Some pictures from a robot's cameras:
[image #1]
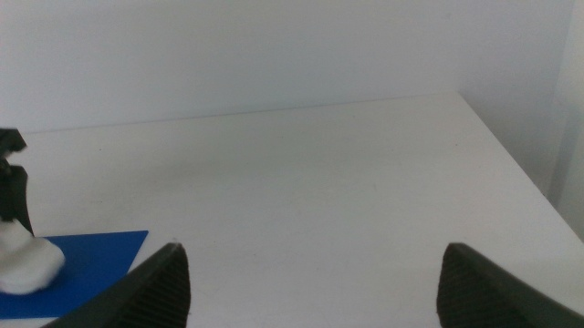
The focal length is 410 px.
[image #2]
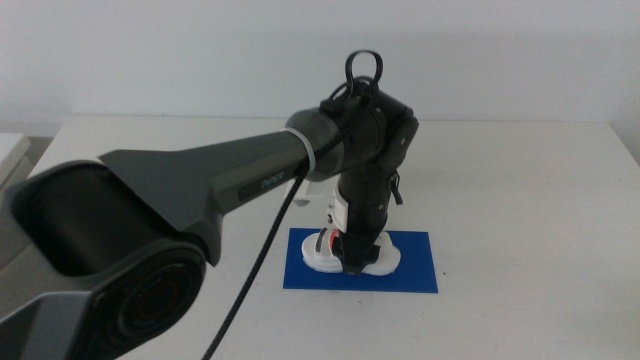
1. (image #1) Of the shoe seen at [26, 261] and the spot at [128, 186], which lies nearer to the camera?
The shoe seen at [26, 261] is nearer the lens.
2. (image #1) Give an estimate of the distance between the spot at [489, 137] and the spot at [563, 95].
approx 0.200 meters
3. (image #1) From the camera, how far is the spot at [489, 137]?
0.498 meters from the camera.
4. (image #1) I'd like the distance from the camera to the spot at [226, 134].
Around 0.580 meters.
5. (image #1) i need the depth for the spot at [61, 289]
Around 0.347 meters.
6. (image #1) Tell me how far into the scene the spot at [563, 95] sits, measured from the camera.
Around 0.600 meters.
